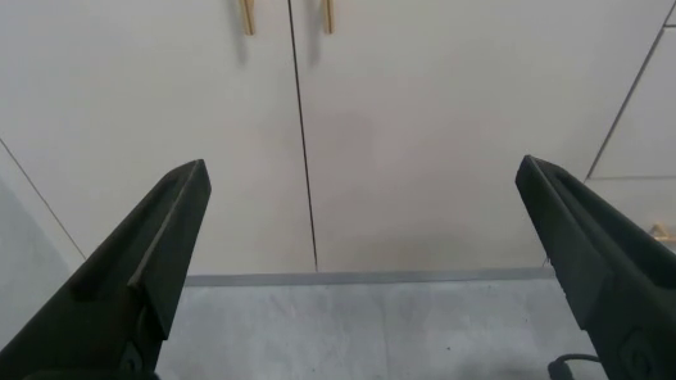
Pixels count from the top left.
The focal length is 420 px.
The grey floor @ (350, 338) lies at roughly 75.3 centimeters from the camera.
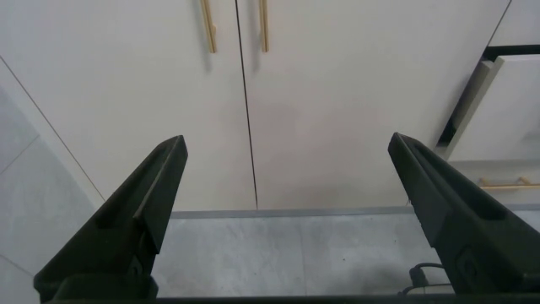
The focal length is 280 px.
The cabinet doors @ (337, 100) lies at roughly 50.0 centimeters from the camera.
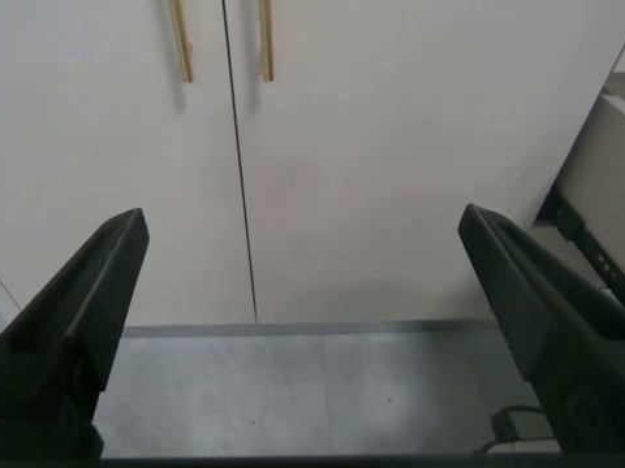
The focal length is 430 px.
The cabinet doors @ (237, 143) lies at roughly 47.7 centimeters from the camera.
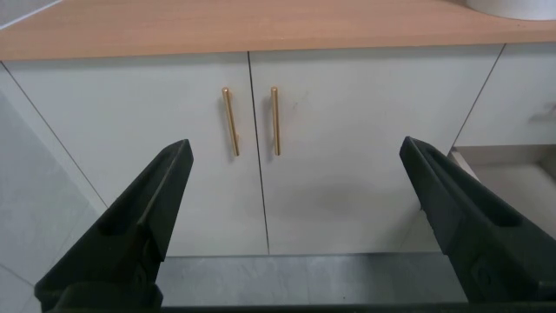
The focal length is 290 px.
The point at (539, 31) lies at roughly 41.0 centimeters from the camera.
